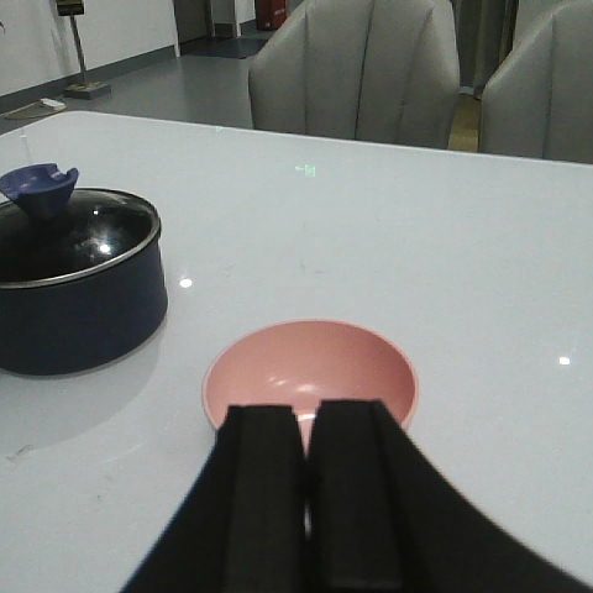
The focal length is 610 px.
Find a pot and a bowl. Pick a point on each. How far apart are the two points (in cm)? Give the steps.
Pot: at (54, 272), depth ≈ 44.4 cm
Bowl: at (302, 363), depth ≈ 44.0 cm
Difference in the image plane ≈ 19.1 cm
Depth difference = 44.4 - 44.0 = 0.4 cm
Distance = √(difference in the image plane² + depth difference²) = √(19.1² + 0.4²) = 19.1 cm
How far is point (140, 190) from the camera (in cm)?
81.1
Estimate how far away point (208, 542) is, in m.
0.07
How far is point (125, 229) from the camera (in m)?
0.51
